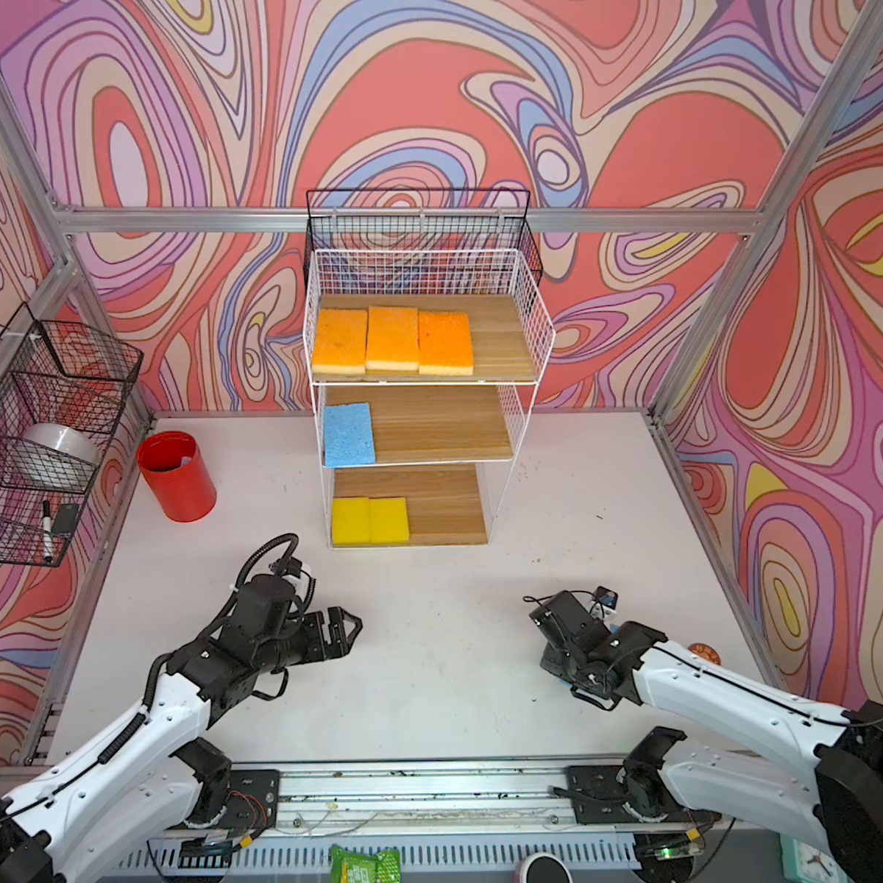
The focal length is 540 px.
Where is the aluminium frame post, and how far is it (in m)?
(869, 34), 0.733 m
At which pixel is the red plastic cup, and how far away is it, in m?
(185, 491), 1.032 m
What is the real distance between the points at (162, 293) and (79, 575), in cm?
55.5
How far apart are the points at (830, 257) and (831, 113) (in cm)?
20.8
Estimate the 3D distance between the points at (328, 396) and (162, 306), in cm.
41.9
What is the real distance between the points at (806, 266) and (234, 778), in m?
1.166
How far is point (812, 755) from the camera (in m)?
0.442
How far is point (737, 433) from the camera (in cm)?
101.7
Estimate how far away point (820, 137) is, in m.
0.823
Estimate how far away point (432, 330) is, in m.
0.735
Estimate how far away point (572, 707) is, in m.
0.835
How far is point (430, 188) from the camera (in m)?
0.923
